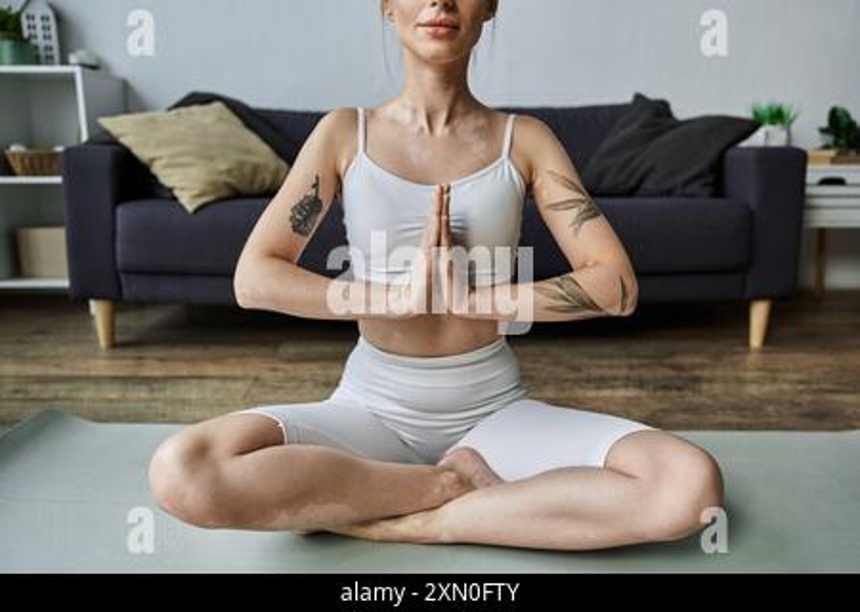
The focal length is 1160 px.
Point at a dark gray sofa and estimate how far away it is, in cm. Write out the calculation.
Position in the image: (648, 230)
Endpoints: (69, 230), (797, 224)
Span in the image = √((797 - 69)² + (230 - 224)²) = 728 px
Actual span ≈ 184.3 cm
Distance = focal length · actual span / span in the image = 1160 · 184.3 / 728 = 293.7 cm
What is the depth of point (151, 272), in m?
2.961
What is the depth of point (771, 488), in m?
2.098
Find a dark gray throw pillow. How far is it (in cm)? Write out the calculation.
Position in the image: (664, 152)
Endpoints: (585, 167), (757, 127)
Span in the image = √((757 - 585)² + (167 - 127)²) = 177 px
Actual span ≈ 48.3 cm
Distance = focal length · actual span / span in the image = 1160 · 48.3 / 177 = 316.5 cm
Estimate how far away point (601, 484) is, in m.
1.851
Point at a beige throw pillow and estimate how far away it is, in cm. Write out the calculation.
Position in the image: (199, 152)
Endpoints: (100, 121), (285, 176)
Span in the image = √((285 - 100)² + (176 - 121)²) = 193 px
Actual span ≈ 51.5 cm
Distance = focal length · actual span / span in the image = 1160 · 51.5 / 193 = 309.5 cm
